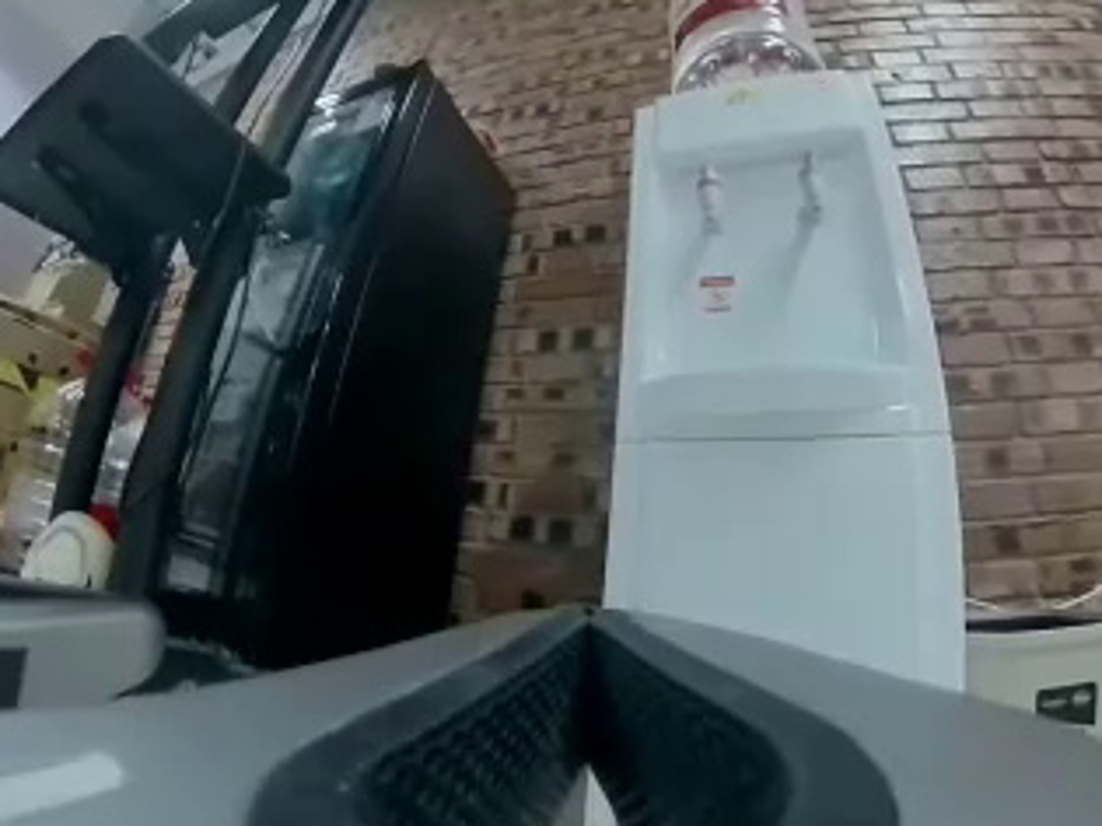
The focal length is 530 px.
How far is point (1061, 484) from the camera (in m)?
0.64
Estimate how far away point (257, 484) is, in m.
0.55
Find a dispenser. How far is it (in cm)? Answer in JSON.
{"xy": [788, 418], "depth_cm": 43.0}
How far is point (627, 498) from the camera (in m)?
0.46
